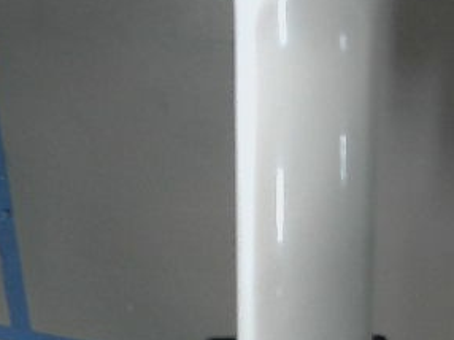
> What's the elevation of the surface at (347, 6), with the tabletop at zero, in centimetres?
It's 9.9 centimeters up.
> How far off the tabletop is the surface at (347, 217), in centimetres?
It's 11.1 centimeters up.
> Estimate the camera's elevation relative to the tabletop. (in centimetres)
The camera is at 21.5 centimeters.
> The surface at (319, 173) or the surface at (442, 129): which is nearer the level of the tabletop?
It's the surface at (442, 129).
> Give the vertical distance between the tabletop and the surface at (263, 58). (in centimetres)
Its height is 10.5 centimeters.
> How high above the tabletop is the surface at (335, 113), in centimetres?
Its height is 10.6 centimeters.
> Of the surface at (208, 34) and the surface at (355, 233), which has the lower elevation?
The surface at (208, 34) is lower.
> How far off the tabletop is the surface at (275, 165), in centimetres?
It's 11.1 centimeters up.
